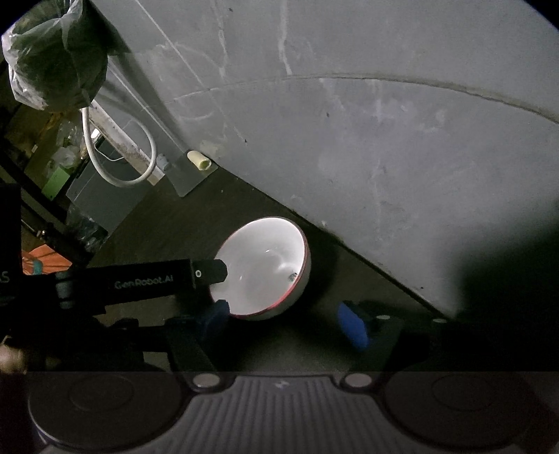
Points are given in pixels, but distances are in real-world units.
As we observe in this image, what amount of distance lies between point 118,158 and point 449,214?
1.17 m

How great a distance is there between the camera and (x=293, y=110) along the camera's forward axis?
117 millimetres

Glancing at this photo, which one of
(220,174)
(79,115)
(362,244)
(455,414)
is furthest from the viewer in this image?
(79,115)

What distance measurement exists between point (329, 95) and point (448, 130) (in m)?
0.05

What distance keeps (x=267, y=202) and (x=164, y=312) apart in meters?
0.17

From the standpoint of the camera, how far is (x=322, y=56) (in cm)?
7.3

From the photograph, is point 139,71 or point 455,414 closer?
point 455,414

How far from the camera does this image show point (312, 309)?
18.1 centimetres

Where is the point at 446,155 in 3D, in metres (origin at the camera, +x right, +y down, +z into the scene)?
(0.052, -0.028, 0.068)

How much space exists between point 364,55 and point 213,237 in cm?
25.2

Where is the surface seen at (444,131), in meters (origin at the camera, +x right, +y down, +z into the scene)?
(0.048, -0.033, 0.061)

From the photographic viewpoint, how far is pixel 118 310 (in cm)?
30.9

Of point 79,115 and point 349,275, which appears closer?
point 349,275

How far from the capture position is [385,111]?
7.5cm

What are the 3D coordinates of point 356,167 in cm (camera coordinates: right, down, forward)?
(3.5, -3.6, 11.6)

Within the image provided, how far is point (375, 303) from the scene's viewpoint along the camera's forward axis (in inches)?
6.35

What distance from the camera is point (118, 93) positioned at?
0.51 metres

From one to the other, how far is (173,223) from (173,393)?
13.28 inches

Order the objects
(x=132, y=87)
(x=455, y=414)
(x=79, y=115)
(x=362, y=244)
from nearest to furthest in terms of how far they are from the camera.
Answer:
(x=455, y=414), (x=362, y=244), (x=132, y=87), (x=79, y=115)

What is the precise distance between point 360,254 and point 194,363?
160mm

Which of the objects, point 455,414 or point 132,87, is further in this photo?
point 132,87

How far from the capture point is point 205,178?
1.251 ft

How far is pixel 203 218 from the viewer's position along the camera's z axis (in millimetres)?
319
